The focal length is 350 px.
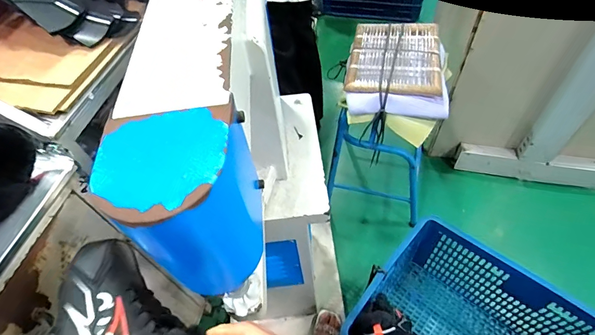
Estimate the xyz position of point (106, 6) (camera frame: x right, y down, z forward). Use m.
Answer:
(-0.351, -0.296, 0.635)

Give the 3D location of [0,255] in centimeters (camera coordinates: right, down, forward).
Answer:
(-35.3, 10.5, 41.1)

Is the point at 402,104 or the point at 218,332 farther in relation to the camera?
the point at 402,104

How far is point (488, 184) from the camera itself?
1.34 m

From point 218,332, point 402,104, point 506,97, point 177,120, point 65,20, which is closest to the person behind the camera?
point 177,120

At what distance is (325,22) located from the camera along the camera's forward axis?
6.974ft

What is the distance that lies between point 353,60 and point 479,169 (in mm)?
705

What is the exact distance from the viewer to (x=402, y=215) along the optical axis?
125.6 centimetres

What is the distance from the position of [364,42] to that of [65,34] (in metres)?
0.72

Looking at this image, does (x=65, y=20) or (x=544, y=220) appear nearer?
(x=65, y=20)

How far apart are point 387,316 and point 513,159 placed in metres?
0.82

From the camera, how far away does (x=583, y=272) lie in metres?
1.29

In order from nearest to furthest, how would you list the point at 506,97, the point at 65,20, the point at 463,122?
the point at 65,20
the point at 506,97
the point at 463,122

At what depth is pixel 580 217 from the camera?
1.30 metres

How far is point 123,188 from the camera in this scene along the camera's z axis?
238mm

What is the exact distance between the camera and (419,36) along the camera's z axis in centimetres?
98.0

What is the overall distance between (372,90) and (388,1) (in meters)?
1.39

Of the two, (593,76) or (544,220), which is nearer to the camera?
(593,76)

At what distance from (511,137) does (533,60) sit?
28.9 centimetres

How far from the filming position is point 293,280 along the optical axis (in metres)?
0.78

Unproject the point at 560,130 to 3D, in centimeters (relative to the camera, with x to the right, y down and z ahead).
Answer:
(82.6, -11.5, 108.6)

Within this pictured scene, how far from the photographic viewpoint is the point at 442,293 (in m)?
1.07

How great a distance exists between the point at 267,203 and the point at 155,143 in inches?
12.97
